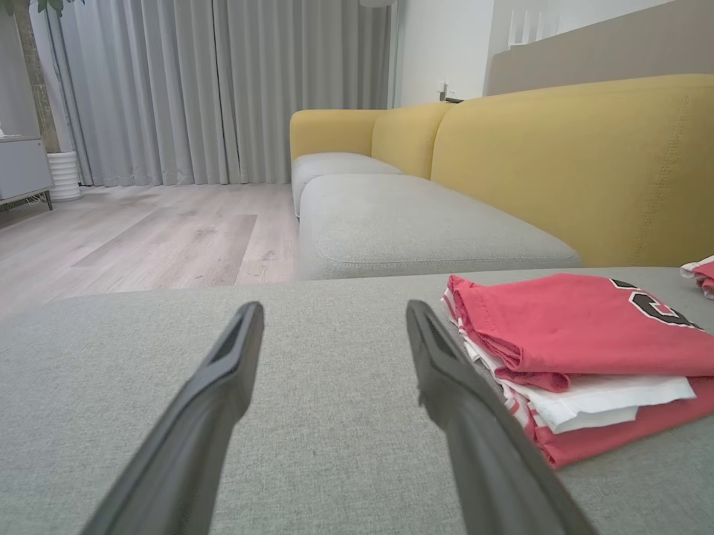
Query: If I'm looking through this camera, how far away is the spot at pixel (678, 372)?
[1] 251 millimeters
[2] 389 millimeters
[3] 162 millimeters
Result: 1
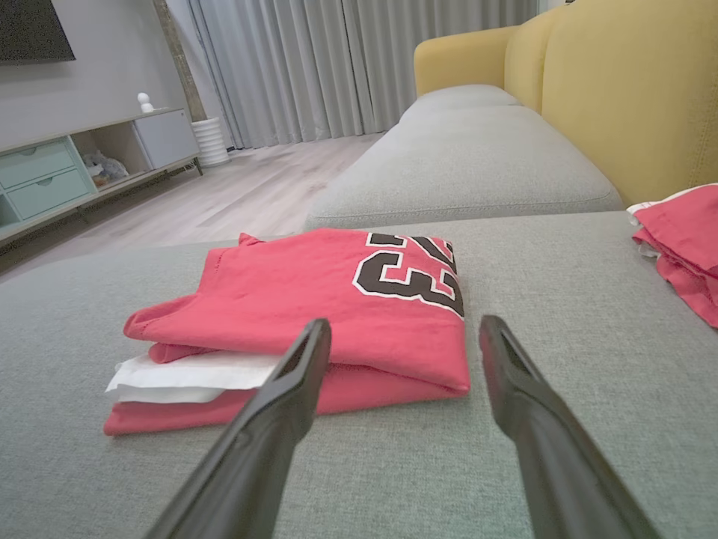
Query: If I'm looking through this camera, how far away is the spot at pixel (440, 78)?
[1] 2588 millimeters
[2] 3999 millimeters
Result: 1
